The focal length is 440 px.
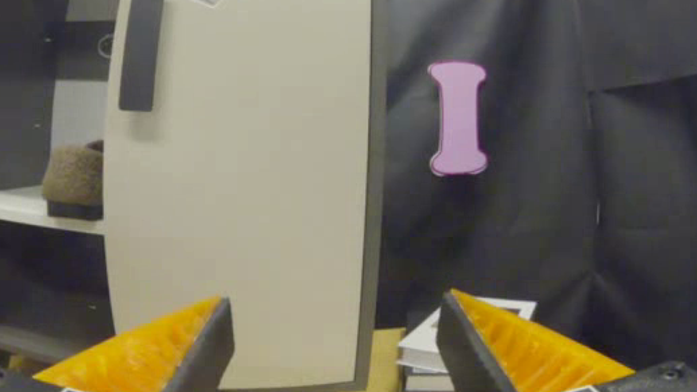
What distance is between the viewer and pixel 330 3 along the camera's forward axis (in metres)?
0.40

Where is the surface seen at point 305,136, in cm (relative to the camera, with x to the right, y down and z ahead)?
(-4.2, -6.6, 41.8)

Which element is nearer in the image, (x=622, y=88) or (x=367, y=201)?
(x=367, y=201)

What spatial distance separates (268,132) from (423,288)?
2.675ft

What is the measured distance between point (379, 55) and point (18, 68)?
54.1cm

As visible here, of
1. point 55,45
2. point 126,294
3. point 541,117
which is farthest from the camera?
point 541,117

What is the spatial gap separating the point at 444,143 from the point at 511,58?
12.96 inches

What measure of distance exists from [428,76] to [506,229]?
499 mm

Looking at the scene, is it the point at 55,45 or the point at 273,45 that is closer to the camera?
the point at 273,45

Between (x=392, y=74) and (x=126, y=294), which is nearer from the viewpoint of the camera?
(x=126, y=294)

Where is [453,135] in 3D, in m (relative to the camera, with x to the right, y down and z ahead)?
(0.261, -0.164, 1.034)

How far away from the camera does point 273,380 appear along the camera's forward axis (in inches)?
17.17

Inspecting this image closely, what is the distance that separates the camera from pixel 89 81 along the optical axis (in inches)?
24.72

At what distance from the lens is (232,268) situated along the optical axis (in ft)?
1.36

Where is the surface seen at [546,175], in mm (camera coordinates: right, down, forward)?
(524, -44, 1057)

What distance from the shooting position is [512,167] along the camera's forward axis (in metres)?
1.07

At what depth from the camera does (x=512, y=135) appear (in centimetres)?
106.3

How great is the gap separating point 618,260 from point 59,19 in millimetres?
1425

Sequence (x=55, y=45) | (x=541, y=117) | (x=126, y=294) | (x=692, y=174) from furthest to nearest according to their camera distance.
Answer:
(x=541, y=117), (x=692, y=174), (x=55, y=45), (x=126, y=294)

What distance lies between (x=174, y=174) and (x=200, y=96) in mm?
89

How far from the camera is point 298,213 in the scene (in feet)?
1.40

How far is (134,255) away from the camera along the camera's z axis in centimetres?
38.8

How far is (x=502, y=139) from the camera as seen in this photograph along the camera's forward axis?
106.6 centimetres
